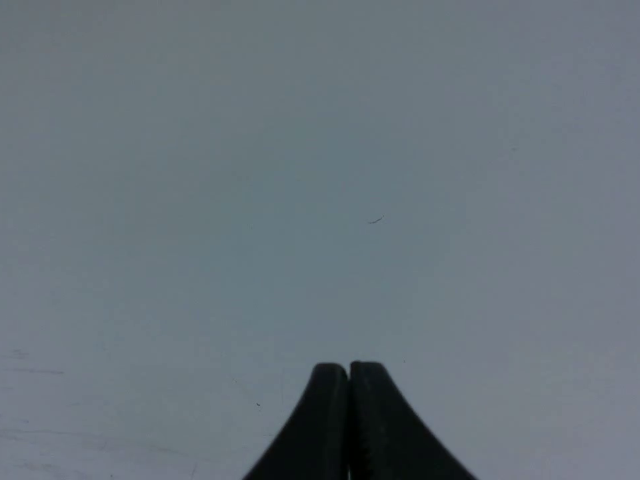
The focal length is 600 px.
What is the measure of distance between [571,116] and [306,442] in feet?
1.300

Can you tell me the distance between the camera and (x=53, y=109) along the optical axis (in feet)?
1.525

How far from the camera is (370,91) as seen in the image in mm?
439

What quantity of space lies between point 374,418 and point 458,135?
1.195ft

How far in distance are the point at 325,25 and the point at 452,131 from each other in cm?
12.0

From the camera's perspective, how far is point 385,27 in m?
0.439

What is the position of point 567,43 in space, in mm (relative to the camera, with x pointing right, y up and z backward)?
(173, 137, -424)

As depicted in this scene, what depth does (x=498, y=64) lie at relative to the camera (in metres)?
0.429

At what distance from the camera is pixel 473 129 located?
0.428 metres

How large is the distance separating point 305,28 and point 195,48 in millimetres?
83

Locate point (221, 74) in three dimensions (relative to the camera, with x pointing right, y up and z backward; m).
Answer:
(-0.073, 0.123, -0.452)

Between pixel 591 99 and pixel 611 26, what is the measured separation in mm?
52

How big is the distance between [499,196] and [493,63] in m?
0.094

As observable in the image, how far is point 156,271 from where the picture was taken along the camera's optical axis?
451 millimetres

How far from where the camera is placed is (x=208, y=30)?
0.454m

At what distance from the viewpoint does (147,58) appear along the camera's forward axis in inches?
18.03

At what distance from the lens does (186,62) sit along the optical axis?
45.5 cm

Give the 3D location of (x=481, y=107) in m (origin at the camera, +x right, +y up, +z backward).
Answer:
(0.114, 0.094, -0.428)
